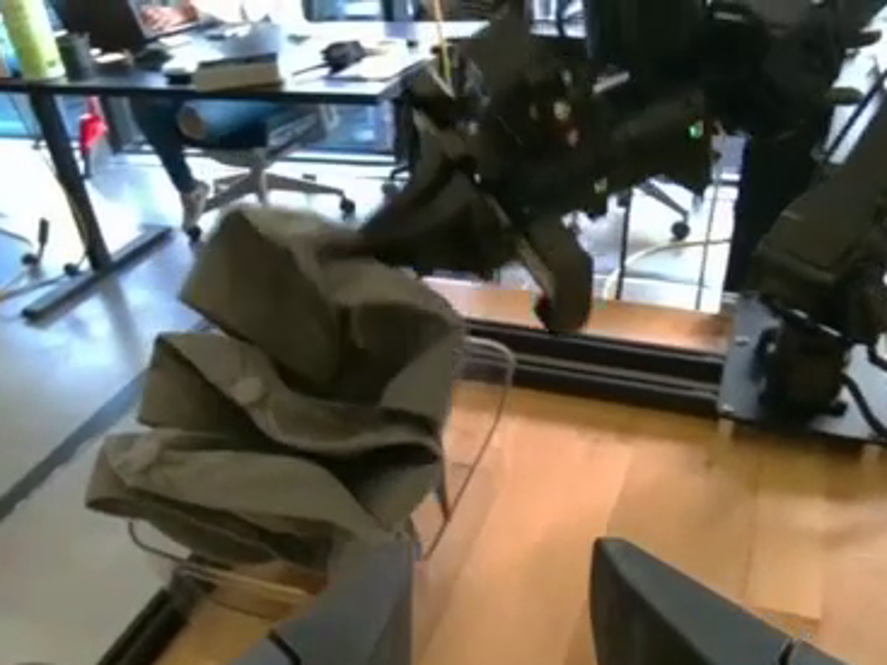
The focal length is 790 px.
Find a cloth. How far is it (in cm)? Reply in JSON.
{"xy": [281, 463], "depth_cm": 38.2}
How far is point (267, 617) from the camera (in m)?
0.51
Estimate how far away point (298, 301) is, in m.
0.41
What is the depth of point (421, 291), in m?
0.42
